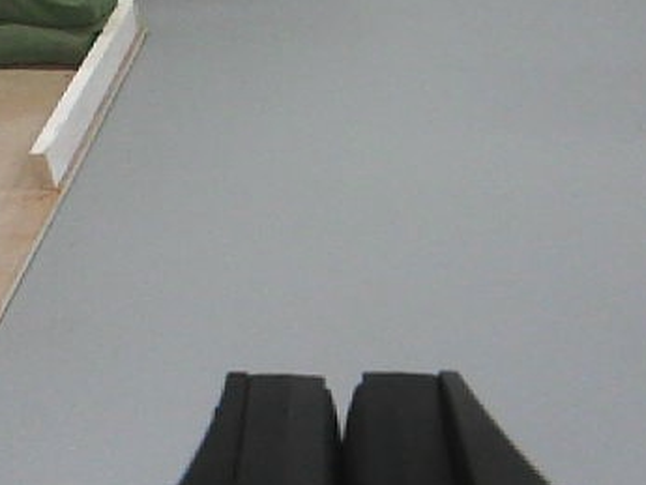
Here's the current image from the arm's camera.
**Find the depth of the point at (x=431, y=396). Measure in metres.**
0.14 meters

**Hey, which is nearer the camera, the point at (x=182, y=10) or the point at (x=30, y=88)?**
The point at (x=30, y=88)

**Judging by depth only, is the point at (x=188, y=431) nearer to the viewer than the point at (x=446, y=246)? (yes/no)**
Yes

**Is the point at (x=364, y=457) less than 0.08 meters from the camera? (yes/no)**
No

**Give me the direct distance from the point at (x=528, y=161) to the point at (x=431, y=396). Measure in metres.**
1.66 meters

